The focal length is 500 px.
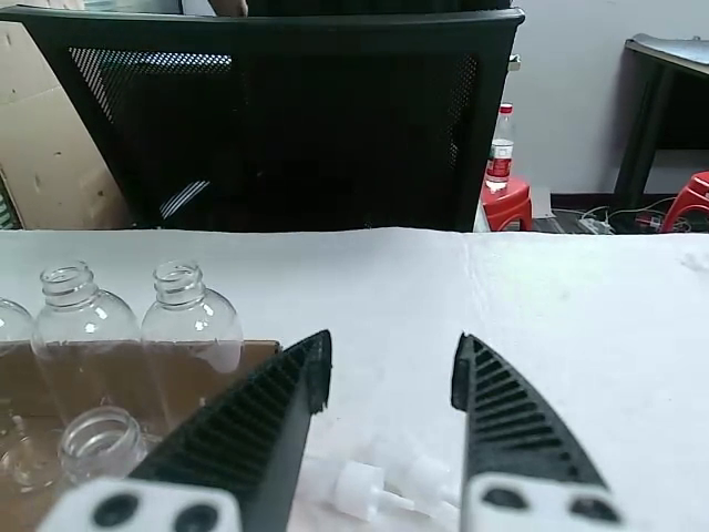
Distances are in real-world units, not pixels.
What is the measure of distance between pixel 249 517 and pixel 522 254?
0.41 meters

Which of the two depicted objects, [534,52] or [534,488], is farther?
[534,52]

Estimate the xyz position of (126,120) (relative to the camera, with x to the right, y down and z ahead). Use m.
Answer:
(-0.278, -0.170, 0.583)

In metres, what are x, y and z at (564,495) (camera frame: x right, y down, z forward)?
(0.030, 0.035, 0.076)

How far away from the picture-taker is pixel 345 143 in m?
0.57

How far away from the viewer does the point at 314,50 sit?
0.47 m

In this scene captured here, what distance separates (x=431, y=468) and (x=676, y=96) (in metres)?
2.26

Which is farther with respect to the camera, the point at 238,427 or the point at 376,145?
the point at 376,145

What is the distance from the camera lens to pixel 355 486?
0.25 metres

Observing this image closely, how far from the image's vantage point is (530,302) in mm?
390

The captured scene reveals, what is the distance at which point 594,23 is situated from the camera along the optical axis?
6.528 ft

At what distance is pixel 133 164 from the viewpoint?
2.073ft

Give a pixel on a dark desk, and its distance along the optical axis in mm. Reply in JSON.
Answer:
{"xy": [665, 67], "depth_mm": 1950}

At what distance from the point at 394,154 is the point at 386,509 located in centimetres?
42.2

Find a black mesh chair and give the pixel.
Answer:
(278, 123)

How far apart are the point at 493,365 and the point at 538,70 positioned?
224.2 centimetres

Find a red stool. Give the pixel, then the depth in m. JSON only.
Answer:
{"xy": [510, 206], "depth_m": 1.539}

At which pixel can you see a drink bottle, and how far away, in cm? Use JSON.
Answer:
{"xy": [501, 150], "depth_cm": 148.9}

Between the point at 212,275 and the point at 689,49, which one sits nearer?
the point at 212,275

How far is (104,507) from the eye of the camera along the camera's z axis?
0.07 metres

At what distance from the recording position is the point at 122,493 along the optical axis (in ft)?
0.25
